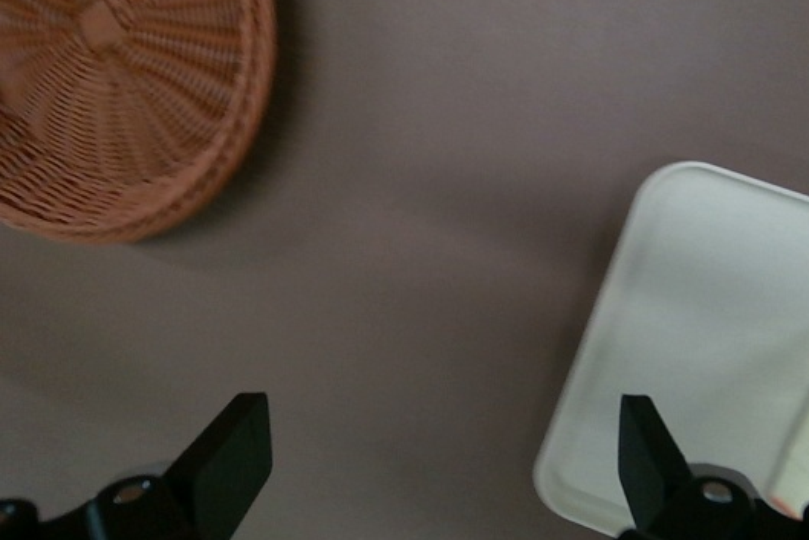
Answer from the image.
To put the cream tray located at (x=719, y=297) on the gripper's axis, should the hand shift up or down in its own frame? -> down
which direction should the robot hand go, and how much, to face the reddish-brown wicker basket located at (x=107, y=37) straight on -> left by 25.5 centimeters; up by 13.0 centimeters
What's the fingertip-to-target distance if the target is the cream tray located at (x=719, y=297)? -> approx. 26.8 centimeters
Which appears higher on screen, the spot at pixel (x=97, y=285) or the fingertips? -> the spot at pixel (x=97, y=285)
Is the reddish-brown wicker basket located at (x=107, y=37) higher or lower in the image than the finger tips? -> higher
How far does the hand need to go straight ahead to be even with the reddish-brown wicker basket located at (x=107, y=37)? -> approx. 27.3 centimeters
